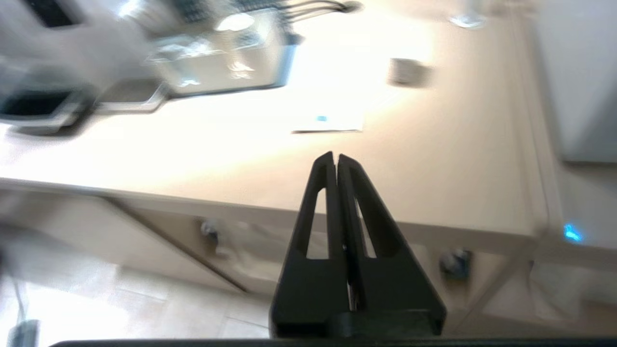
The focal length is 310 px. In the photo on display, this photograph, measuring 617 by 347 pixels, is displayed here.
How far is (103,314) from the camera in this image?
1.53 metres

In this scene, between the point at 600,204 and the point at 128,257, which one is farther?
the point at 128,257

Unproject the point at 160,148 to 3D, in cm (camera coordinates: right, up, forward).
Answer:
(-32.3, 6.3, 67.8)

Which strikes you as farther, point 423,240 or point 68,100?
point 68,100

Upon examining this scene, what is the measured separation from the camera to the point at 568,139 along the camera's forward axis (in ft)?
1.32

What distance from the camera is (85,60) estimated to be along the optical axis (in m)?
0.78

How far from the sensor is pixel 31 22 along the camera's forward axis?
0.66 metres

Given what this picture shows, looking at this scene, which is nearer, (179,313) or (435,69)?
(435,69)

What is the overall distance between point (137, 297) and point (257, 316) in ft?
2.16

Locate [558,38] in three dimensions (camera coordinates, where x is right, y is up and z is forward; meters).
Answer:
(0.361, 0.200, 0.444)

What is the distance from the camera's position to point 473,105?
0.53 metres

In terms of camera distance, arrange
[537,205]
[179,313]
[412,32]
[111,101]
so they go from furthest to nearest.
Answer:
[179,313] → [111,101] → [412,32] → [537,205]

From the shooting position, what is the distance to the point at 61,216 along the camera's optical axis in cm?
93.1

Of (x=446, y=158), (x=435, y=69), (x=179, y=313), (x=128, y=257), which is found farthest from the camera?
(x=179, y=313)

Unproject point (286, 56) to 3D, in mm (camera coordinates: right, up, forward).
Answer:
(-54, 290, 749)

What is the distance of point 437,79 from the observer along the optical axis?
58.8cm

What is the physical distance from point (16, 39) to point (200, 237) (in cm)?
68.3

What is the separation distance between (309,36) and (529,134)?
1.797 ft

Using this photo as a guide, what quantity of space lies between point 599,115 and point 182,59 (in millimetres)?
716

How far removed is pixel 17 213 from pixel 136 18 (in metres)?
0.88

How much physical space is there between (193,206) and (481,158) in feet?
1.67

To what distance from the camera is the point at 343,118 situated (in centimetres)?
58.4

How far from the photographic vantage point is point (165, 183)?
0.61 m
